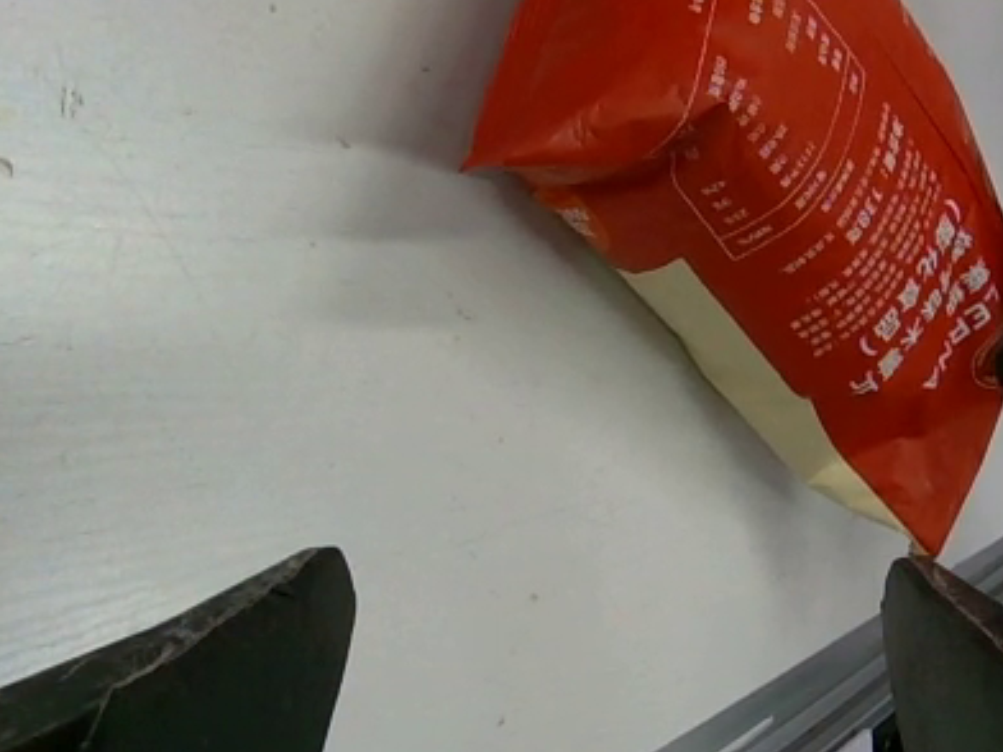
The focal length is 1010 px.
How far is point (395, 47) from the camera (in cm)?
26.6
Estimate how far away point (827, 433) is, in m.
0.369
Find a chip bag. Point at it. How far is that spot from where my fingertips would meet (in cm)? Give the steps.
Where the fingertips would meet: pixel (612, 576), depth ≈ 14.9 cm
Chip bag: pixel (722, 93), depth ≈ 24.8 cm
Ahead = object depth - fingertip depth = 24.8 - 14.9 = 9.9 cm
Right of the fingertips ≈ 2.4 cm
Down from the fingertips ≈ -10.8 cm
Total distance = √(ahead² + right² + down²) = √(9.9² + 2.4² + (-10.8)²) = 14.8 cm
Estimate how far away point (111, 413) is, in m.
0.208
